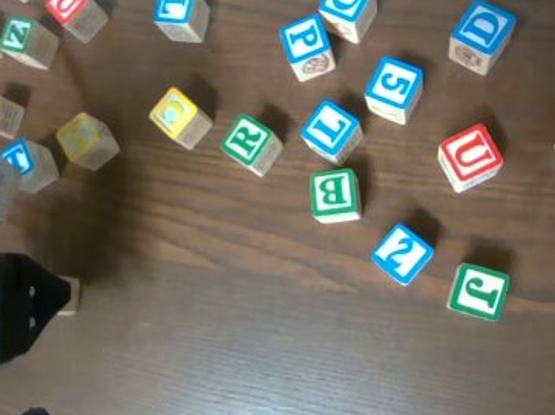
Question: If you kept only the pixel columns with index below width / 2, would the green-framed cube near (477, 299) still be visible?
Answer: no

Question: If the hand sits mid-frame, which side of it, right or left, has less room to spare because of the green-framed cube near (477, 299)?
Answer: right

